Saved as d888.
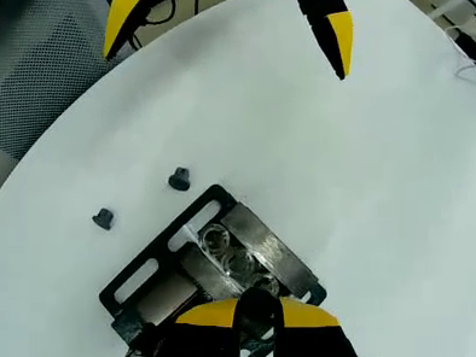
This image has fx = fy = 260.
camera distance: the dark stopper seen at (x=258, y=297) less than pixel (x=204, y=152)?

Yes

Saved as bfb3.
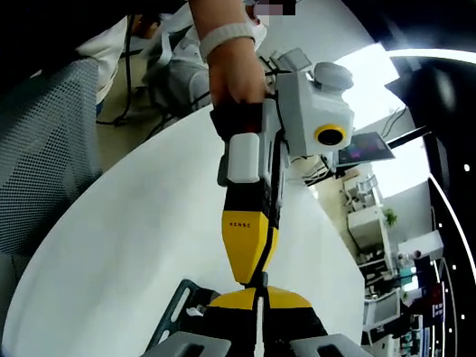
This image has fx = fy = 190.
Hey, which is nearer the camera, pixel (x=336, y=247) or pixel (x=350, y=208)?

Pixel (x=336, y=247)

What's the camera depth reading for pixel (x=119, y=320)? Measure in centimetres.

Approx. 15.1 cm

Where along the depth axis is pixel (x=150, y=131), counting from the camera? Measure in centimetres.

Approx. 114.0 cm

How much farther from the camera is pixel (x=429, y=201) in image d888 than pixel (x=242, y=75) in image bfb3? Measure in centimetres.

7.3 cm

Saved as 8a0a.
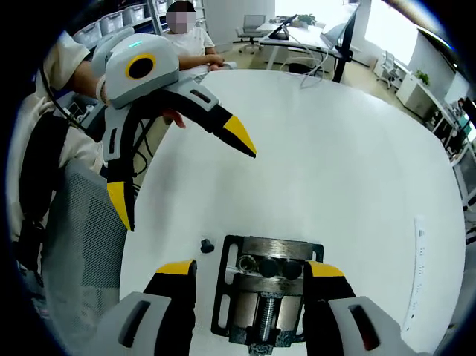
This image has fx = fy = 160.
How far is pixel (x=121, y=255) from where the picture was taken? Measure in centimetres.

Approx. 22.2 cm

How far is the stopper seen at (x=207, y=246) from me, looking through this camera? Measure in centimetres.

Approx. 19.4 cm

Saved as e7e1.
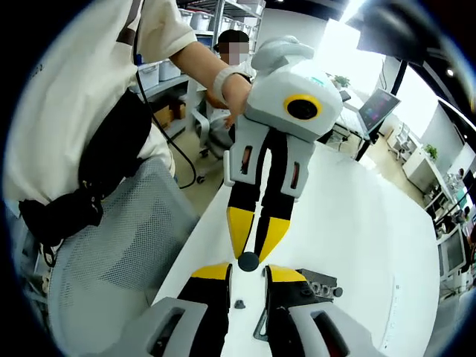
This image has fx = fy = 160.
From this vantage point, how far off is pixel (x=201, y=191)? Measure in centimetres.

Approx. 122.9 cm

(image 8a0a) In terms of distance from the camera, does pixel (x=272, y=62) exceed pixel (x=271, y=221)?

Yes

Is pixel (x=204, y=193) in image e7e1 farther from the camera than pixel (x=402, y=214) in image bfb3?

No

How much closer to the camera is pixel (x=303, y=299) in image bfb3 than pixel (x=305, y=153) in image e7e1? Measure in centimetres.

6.8 cm

